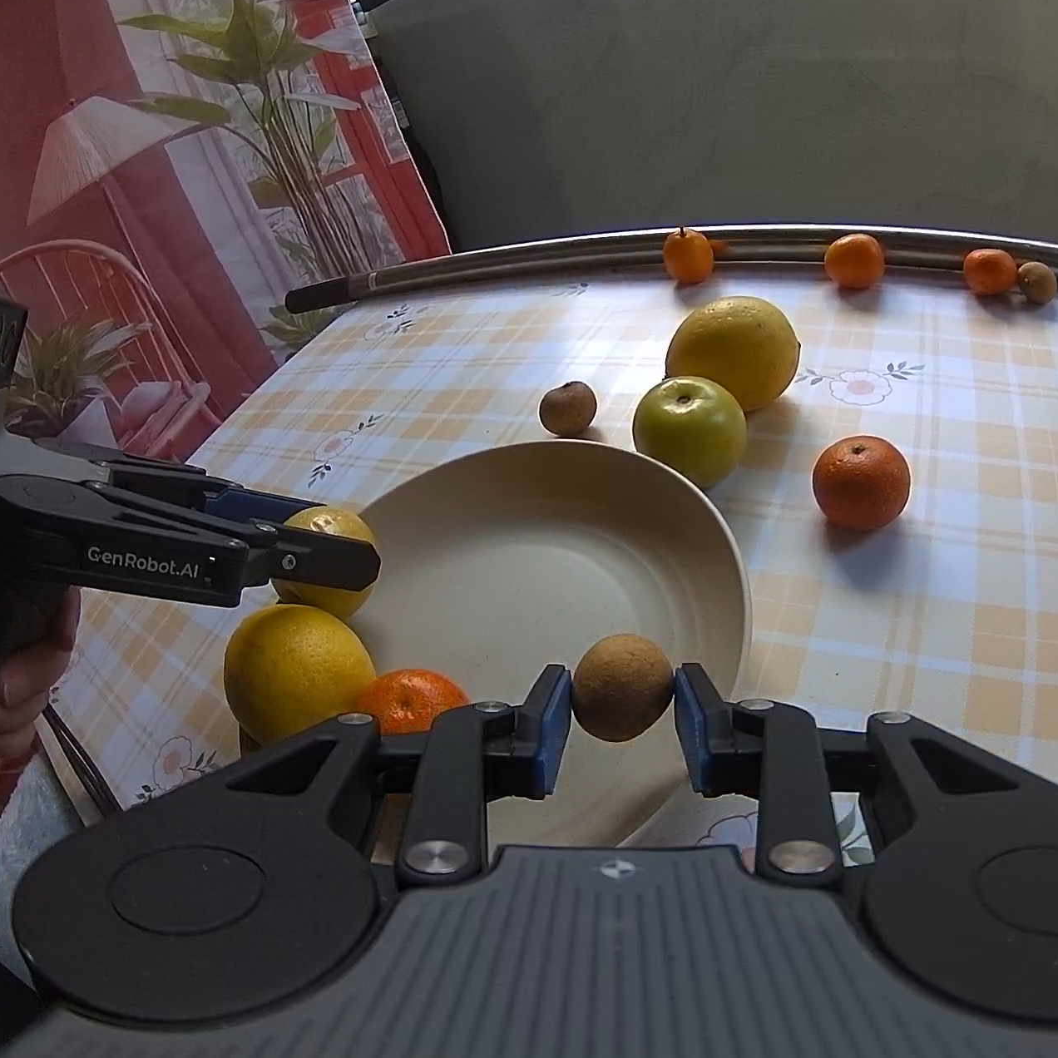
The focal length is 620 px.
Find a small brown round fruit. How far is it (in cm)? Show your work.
Position in the image: (624, 673)
Endpoints: (581, 658), (659, 717)
Span in the image = √((659 - 581)² + (717 - 658)²) = 98 px
True span ≈ 2.0 cm
Depth = focal length × true span / span in the image = 620 × 2.0 / 98 = 12.7 cm
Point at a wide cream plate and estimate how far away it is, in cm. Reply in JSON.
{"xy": [527, 552], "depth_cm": 25.2}
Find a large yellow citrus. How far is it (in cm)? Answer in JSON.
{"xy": [296, 669], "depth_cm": 17.4}
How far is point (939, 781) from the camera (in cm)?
7.3
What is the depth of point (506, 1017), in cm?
3.6
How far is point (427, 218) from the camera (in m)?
0.926
